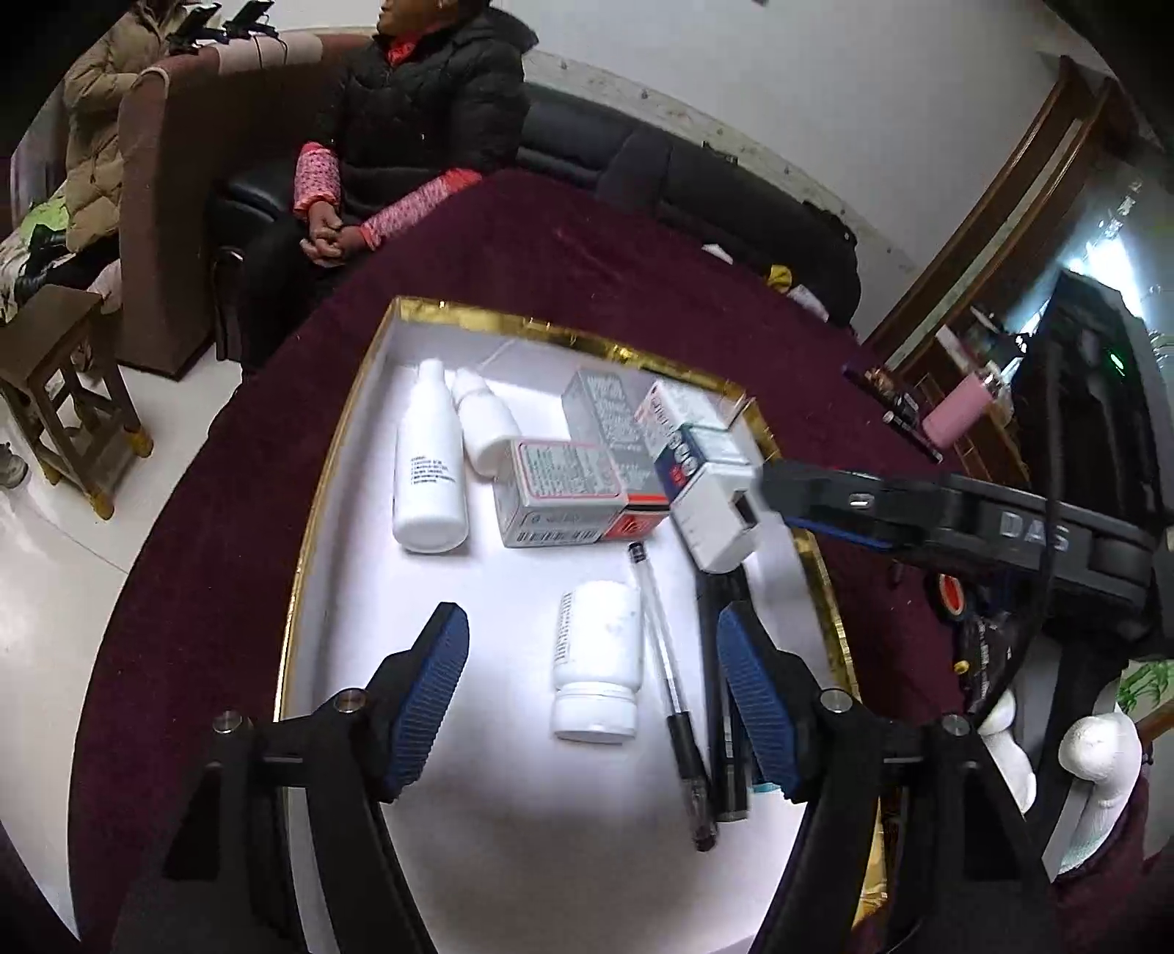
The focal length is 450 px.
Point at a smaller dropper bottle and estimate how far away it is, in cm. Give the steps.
Position in the image: (485, 426)
Opposite edges: (462, 427), (513, 416)
Apparent size = √((513 - 462)² + (427 - 416)²) = 52 px
Actual size ≈ 2.4 cm
Depth = focal length × actual size / apparent size = 450 × 2.4 / 52 = 20.8 cm
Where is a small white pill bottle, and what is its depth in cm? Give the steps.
Position in the image: (596, 661)
Opposite edges: (553, 659), (642, 664)
Apparent size = √((642 - 553)² + (664 - 659)²) = 89 px
Actual size ≈ 3.3 cm
Depth = focal length × actual size / apparent size = 450 × 3.3 / 89 = 16.7 cm
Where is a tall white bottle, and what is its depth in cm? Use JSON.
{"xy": [430, 474], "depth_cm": 16.8}
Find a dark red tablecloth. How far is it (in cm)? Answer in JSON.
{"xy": [221, 514], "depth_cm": 14.1}
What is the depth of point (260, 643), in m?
0.125
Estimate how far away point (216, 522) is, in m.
0.138
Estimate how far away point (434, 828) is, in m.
0.116
